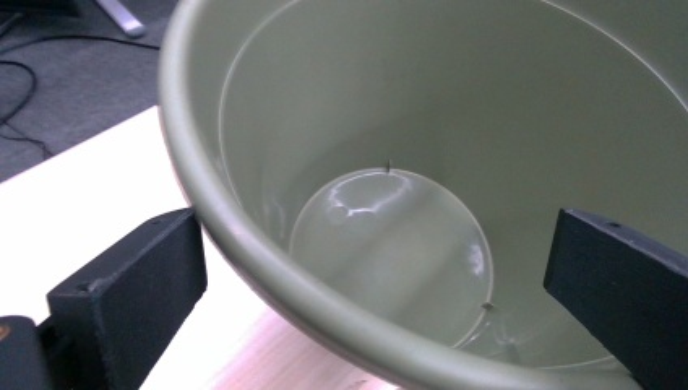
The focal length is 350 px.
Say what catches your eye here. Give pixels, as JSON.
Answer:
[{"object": "bucket", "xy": [390, 212]}]

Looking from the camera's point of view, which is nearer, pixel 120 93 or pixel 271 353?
pixel 271 353

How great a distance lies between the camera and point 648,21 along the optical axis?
156 mm

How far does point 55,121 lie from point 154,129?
1.153 m

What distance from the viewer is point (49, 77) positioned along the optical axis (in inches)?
50.29

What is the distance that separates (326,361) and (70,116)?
1373 millimetres

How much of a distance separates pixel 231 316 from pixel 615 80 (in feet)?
0.898

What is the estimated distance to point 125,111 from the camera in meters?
1.215

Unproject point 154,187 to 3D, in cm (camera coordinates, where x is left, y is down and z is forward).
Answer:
(16.9, -0.7, 31.3)

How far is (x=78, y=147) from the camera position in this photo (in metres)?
0.332

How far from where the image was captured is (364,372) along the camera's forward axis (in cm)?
24.2

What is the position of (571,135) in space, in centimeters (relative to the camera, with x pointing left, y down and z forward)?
(-11.8, -3.1, 18.1)

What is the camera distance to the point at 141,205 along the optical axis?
0.993 ft

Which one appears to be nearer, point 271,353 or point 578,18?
point 578,18

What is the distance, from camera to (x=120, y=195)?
30.7cm

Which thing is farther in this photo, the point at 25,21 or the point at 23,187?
the point at 25,21

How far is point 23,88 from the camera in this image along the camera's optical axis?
1.241m

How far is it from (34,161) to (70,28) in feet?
2.232
